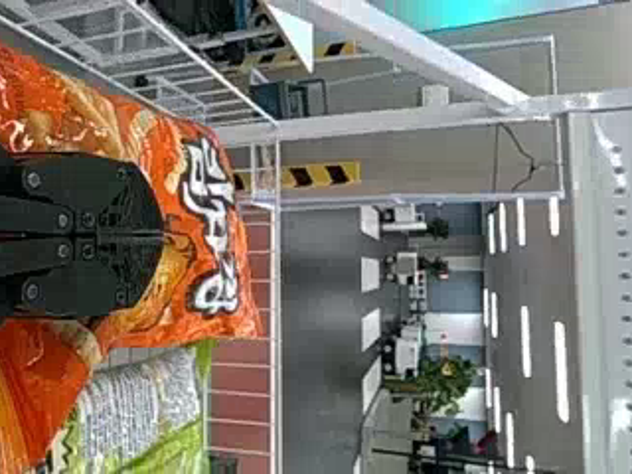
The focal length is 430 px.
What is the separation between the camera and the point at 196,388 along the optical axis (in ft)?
1.145

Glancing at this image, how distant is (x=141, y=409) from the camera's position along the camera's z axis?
0.902ft

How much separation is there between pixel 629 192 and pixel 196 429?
388mm

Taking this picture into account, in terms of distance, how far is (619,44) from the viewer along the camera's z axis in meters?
1.774

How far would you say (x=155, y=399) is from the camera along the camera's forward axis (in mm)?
290

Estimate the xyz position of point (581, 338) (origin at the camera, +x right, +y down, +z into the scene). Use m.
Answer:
(0.208, 0.080, 0.338)

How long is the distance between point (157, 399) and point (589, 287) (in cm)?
33.5

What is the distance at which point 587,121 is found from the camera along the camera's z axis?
1.128ft

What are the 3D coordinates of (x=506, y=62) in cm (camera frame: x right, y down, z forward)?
(83.7, -76.9, 188.5)

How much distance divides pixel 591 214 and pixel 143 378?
35.7 centimetres

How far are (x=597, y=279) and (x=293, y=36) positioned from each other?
3.458 ft

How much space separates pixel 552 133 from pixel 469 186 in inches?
15.44

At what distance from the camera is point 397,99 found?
2.011 meters

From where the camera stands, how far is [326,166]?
205.5cm

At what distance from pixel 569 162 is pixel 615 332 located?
137 mm

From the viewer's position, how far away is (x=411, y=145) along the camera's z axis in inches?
77.77

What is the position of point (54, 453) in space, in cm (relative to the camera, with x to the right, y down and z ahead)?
(-13.1, 10.8, 21.0)

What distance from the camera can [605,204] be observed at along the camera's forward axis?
1.107ft
